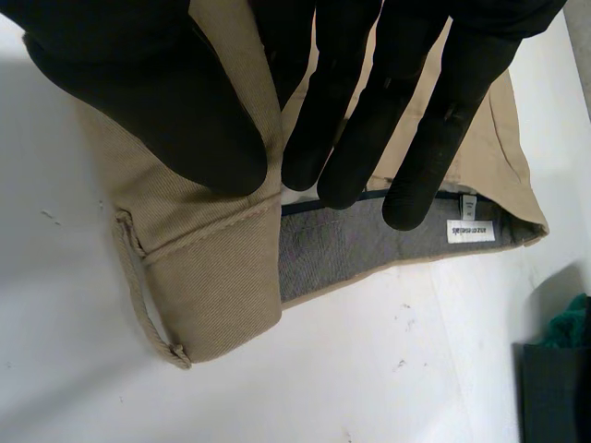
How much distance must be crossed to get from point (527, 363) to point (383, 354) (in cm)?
16.2

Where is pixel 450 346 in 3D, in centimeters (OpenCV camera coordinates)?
(11.0, 8.9, 25.2)

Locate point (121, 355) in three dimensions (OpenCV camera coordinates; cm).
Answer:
(-6.2, 5.0, 13.1)

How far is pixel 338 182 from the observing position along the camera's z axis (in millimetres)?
123

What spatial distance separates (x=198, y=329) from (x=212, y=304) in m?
0.012

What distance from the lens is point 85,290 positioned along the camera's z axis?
127 mm

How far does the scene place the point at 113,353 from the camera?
0.424ft

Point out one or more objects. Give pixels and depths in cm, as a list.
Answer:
- white label (464, 232): 28.3 cm

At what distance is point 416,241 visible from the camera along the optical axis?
0.244 m

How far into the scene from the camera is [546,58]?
0.480 m

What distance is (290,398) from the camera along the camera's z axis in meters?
0.170

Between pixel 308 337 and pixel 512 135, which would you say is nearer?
pixel 308 337

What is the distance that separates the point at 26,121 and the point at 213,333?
0.098 meters

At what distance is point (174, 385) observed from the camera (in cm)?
14.0

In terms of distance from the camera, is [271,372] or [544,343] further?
[544,343]

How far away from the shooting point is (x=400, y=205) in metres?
0.121

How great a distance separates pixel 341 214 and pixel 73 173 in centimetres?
13.0
